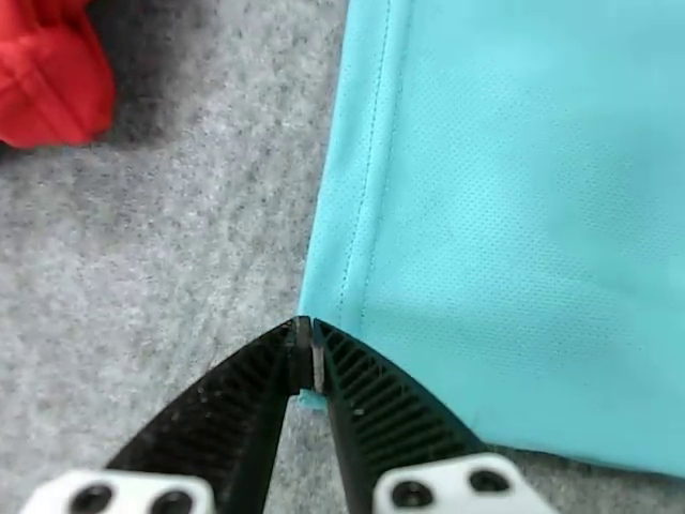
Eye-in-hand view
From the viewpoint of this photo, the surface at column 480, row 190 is 14 centimetres away.
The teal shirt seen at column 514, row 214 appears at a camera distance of 14 centimetres.
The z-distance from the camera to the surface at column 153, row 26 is 15 centimetres.
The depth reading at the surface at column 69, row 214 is 15 centimetres.
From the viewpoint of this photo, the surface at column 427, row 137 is 14 centimetres away.
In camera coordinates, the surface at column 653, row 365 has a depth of 13 centimetres.
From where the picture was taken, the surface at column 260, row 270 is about 15 centimetres away.
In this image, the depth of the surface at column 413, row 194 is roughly 14 centimetres.
